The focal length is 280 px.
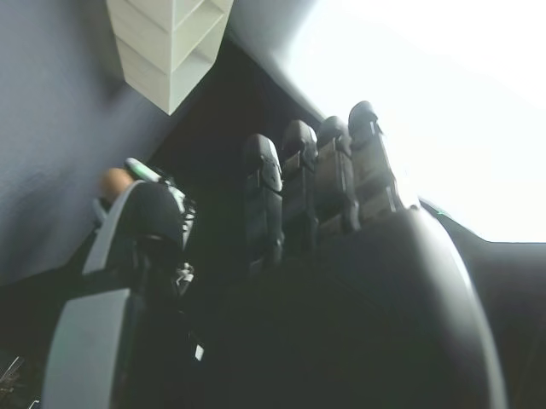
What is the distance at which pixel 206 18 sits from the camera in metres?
0.338
